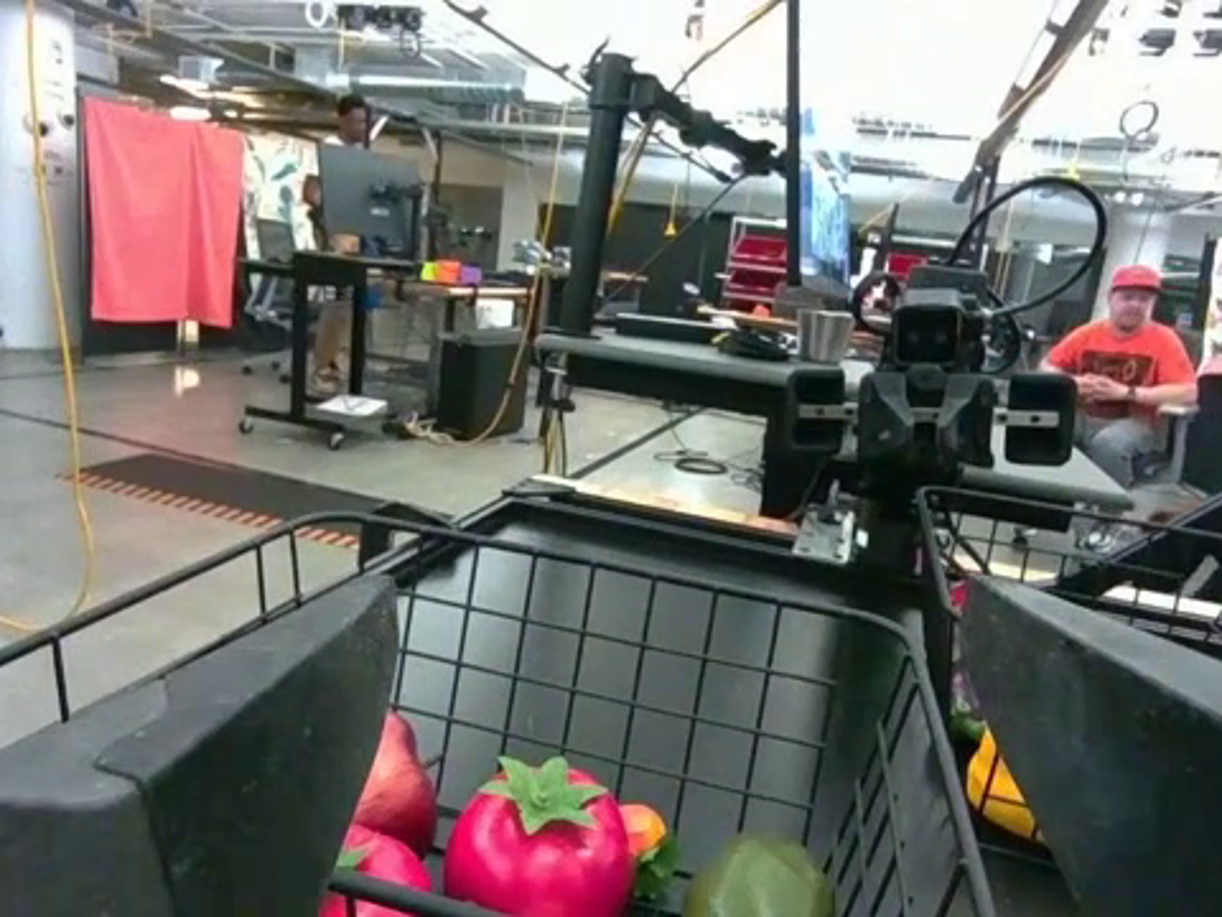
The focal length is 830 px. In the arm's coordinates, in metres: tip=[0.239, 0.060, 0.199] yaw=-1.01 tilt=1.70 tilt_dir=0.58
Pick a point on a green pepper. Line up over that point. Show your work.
Green pepper: pixel (765, 880)
Spot straight below the gripper: below the picture
Error right in the picture ≈ 0.064 m
Error up in the picture ≈ 0.153 m
Picture right, in the arm's axes = (cos(yaw), sin(yaw)) = (cos(-1.01), sin(-1.01)) = (0.532, -0.847)
Picture up, in the arm's axes = (-sin(yaw), cos(yaw)) = (0.847, 0.532)
Move = error right * picture right + error up * picture up = 0.064 * (0.532, -0.847) + 0.153 * (0.847, 0.532) = (0.164, 0.027) m
New position = tip + move = (0.239, 0.060) + (0.164, 0.027) = (0.403, 0.087) m
Length of the move = sqrt(0.164^2 + 0.027^2) = 0.166 m
Lined up before the move (within 0.02 m)? 0.166 >= 0.02, so no
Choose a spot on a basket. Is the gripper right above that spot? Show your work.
Basket: pixel (737, 701)
Spot straight below the gripper: below the picture
Error right in the picture ≈ 0.092 m
Error up in the picture ≈ 0.372 m
Picture right, in the arm's axes = (cos(yaw), sin(yaw)) = (cos(-1.01), sin(-1.01)) = (0.532, -0.847)
Picture up, in the arm's axes = (-sin(yaw), cos(yaw)) = (0.847, 0.532)
Move = error right * picture right + error up * picture up = 0.092 * (0.532, -0.847) + 0.372 * (0.847, 0.532) = (0.364, 0.120) m
New position = tip + move = (0.239, 0.060) + (0.364, 0.120) = (0.603, 0.180) m
Length of the move = sqrt(0.364^2 + 0.120^2) = 0.383 m
Lined up (within 0.02 m)? 0.383 >= 0.02, so no
